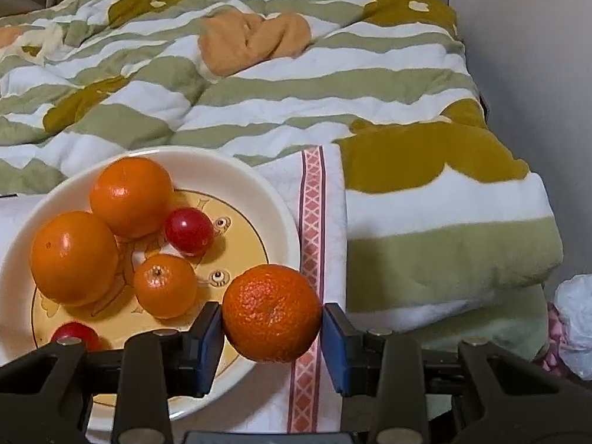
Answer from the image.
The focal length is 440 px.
### To grasp the mandarin at pixel (x=270, y=304), what opening width is needed? Answer in inches.
Looks like 1.2 in.

### Do you think the mandarin at pixel (x=270, y=304) or the cream plate is closer to the camera?
The closer one is the mandarin.

